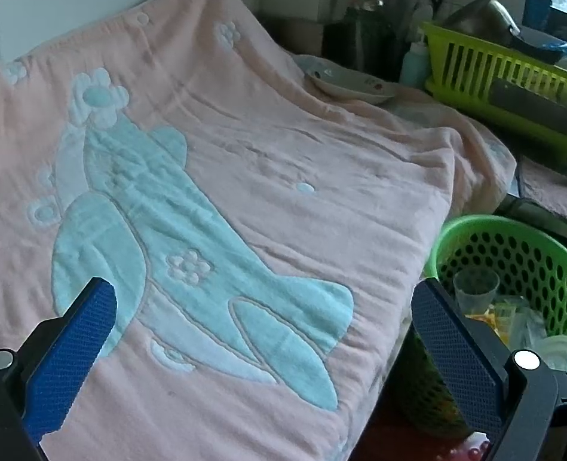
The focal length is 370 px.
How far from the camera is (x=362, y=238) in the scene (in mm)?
353

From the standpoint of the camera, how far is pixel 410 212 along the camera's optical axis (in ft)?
1.272

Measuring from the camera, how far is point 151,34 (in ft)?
1.679

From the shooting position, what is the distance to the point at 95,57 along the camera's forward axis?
45.2cm

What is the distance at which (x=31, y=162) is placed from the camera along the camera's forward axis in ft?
1.282

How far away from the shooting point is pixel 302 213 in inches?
14.77

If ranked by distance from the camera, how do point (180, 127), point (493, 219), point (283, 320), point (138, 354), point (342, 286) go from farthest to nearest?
point (180, 127), point (493, 219), point (342, 286), point (283, 320), point (138, 354)

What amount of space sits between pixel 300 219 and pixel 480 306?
0.273 m

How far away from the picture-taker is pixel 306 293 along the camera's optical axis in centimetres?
29.3

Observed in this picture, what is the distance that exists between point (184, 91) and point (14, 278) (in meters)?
0.402

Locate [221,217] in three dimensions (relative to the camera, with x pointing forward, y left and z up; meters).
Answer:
(0.357, 0.060, 0.012)

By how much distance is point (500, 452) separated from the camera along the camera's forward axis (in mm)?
48

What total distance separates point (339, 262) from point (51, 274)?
0.252 meters

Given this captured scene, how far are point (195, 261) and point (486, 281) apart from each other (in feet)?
1.262

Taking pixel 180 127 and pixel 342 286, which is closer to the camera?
pixel 342 286

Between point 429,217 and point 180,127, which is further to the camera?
point 180,127

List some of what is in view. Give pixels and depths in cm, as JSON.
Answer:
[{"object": "basket", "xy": [489, 223], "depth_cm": 46.1}, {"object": "pink towel", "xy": [202, 162], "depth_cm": 43.3}]

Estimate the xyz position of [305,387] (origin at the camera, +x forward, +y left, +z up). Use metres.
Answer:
(0.231, -0.015, -0.105)
